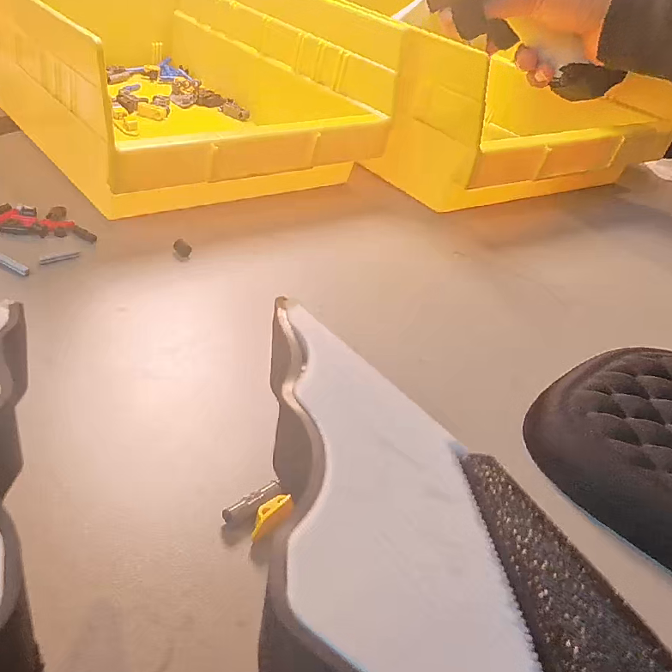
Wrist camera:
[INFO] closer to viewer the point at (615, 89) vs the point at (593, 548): the point at (593, 548)
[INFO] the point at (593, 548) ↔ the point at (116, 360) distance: 0.200 m
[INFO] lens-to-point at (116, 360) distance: 0.296 m
